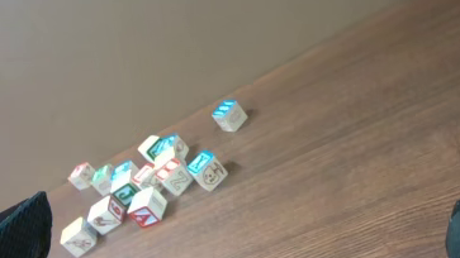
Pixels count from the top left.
If the gripper moves 20 cm in the direction it points, is it still short of the whitish animal cube at (147, 208), or not? -> Yes
Work out how far left or right the whitish animal cube at (147, 208) is from the claw. (Unit: centimetres) No need to be exact. Count left as positive. -> 12
